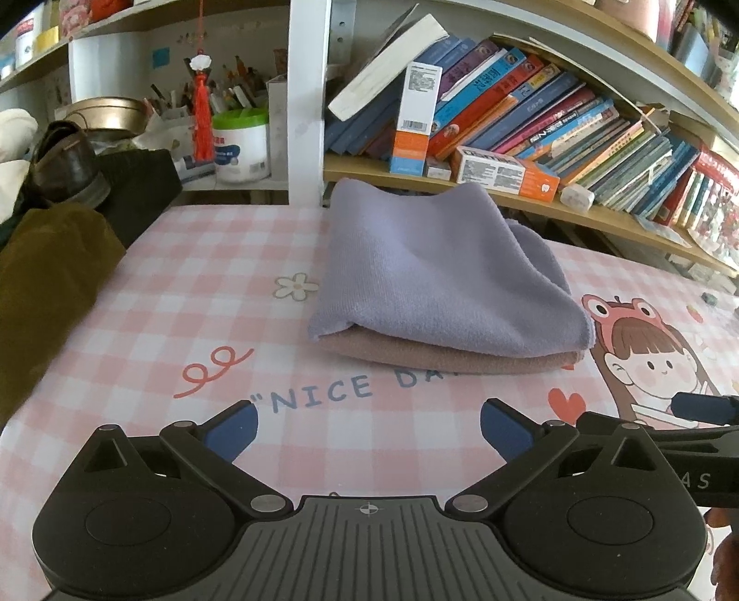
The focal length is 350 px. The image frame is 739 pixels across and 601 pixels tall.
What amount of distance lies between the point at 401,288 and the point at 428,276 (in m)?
0.03

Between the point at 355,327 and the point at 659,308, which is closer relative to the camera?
the point at 355,327

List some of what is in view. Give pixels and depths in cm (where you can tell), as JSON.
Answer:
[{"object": "bookshelf", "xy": [531, 199], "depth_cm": 41.1}, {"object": "dark olive garment", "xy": [42, 278]}, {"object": "folded tan cloth", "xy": [444, 361], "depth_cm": 22.4}, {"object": "pink checked table mat", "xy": [194, 296], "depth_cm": 26.9}]

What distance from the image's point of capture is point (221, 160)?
16.31 inches

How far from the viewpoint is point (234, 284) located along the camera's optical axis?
28.5cm

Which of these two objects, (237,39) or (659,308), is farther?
(237,39)

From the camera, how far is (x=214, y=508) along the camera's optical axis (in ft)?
0.18

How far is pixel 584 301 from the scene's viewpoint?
321 millimetres

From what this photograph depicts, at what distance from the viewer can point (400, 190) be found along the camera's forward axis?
437 millimetres

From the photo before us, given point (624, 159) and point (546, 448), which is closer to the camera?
point (546, 448)

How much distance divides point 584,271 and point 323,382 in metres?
0.35

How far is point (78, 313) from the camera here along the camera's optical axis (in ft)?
0.72

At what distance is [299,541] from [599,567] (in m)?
0.05

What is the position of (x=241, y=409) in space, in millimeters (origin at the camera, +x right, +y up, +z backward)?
(-48, -33, -118)

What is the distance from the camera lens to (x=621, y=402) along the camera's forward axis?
22.4cm

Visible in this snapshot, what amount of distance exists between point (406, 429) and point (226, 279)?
20.1cm

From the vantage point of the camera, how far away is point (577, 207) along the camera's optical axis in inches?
16.21

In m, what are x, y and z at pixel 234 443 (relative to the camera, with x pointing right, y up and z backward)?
(-0.047, -0.043, -0.109)
